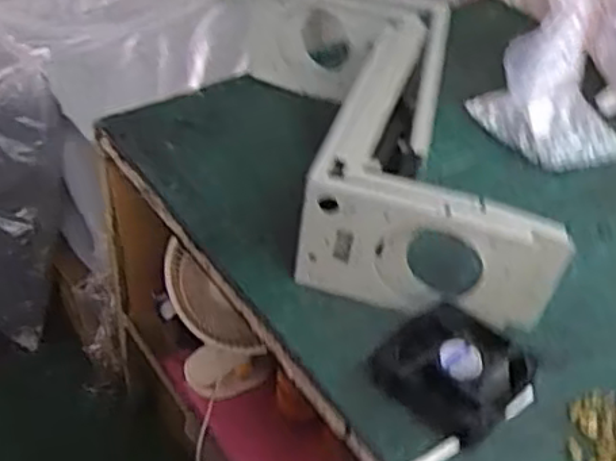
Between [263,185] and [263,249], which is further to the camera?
[263,185]

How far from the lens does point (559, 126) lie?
3.576ft

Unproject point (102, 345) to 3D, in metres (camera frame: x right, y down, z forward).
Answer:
(-0.445, 0.248, 1.593)

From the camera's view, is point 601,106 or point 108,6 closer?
point 601,106

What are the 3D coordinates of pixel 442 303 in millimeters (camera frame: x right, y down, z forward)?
(147, 82, 853)

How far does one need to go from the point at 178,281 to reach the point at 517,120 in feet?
1.748

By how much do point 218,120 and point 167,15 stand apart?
30.63 inches

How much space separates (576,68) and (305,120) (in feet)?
1.224

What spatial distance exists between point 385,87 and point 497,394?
0.364 meters

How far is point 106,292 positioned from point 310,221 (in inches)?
29.37

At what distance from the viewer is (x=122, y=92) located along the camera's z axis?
1607 mm

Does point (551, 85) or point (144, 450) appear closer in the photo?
point (551, 85)

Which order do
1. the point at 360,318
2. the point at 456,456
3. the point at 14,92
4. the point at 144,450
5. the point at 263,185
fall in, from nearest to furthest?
the point at 456,456, the point at 360,318, the point at 263,185, the point at 14,92, the point at 144,450

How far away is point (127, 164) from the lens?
1.017 metres

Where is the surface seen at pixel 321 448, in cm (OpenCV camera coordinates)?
(2.2, 35.2, 120.9)

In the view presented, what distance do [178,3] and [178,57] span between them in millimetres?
228

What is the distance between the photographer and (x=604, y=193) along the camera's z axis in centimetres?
114.9

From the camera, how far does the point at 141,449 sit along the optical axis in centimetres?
160.7

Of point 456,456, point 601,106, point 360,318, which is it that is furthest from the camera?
point 601,106

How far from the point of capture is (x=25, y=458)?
1.595 m

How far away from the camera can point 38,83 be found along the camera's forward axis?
1434 mm

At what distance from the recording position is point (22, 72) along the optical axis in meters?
1.428

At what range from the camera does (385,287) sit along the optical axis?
858 millimetres
